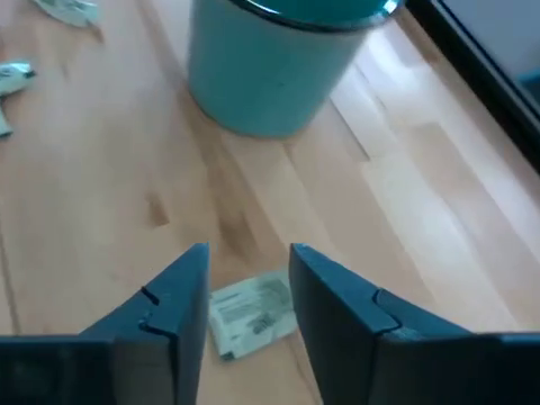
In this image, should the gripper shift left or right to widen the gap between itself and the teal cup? left
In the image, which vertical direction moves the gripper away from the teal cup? down
